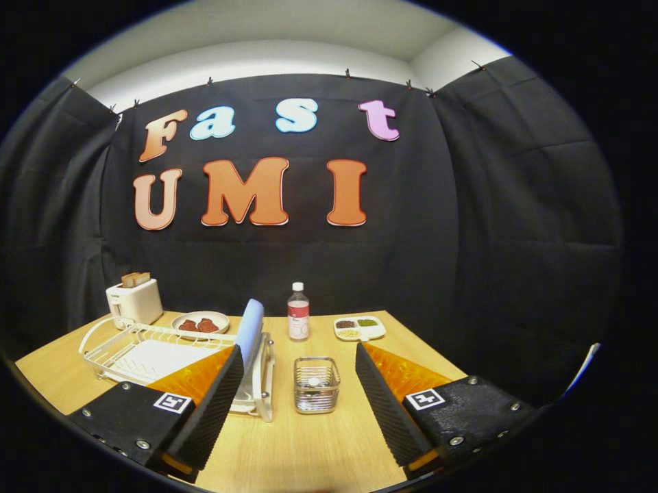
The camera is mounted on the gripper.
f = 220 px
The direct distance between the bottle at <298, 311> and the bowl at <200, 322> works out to 35.5 centimeters.
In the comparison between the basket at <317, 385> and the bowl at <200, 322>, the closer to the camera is the basket.
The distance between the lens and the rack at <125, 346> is 36.0 centimeters.
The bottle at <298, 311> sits 55.6 centimeters from the camera.
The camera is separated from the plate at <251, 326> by 29.4 centimeters.
